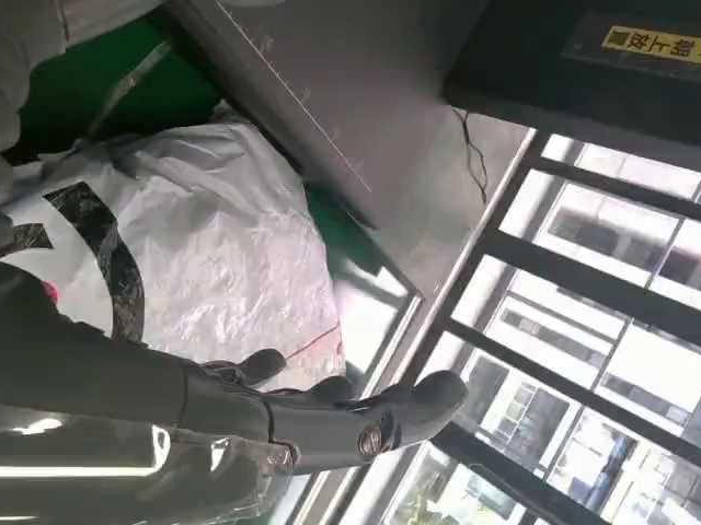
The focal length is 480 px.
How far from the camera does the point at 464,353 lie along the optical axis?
288.3 centimetres

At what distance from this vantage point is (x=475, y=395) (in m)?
2.788

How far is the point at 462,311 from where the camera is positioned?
2.962 metres

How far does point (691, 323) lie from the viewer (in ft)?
8.123

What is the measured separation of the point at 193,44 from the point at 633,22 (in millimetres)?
364

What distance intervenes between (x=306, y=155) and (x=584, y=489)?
2705 mm

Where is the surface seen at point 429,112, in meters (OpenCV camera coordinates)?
(0.077, -0.147, 0.464)

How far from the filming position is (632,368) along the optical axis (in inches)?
99.24

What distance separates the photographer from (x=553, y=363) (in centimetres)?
268.6

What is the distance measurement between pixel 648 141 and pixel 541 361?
2.565 m

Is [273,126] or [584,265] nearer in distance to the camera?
[273,126]

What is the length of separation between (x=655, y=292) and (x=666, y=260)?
19.5cm

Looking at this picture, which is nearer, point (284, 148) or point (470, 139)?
point (284, 148)

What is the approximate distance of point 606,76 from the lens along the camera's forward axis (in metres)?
0.406

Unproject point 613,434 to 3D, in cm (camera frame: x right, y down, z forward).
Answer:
(135.6, 89.0, 245.3)

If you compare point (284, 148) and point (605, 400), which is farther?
point (605, 400)

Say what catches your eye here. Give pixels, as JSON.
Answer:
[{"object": "parcel", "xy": [203, 242]}]

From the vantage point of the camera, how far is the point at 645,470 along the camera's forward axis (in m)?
2.349
